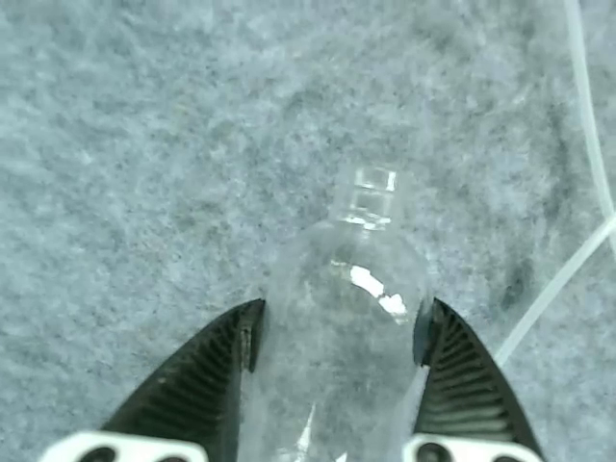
| pixel [63, 165] camera distance | 11.8 cm |
| point-to-point distance pixel [63, 165]–pixel [210, 177] | 3.9 cm |
| pixel [519, 327] distance from pixel [602, 339] | 2.7 cm |
| pixel [519, 327] distance from viewpoint | 13.3 cm |
| 3D dist pixel [173, 345] to pixel [403, 362] | 6.7 cm |
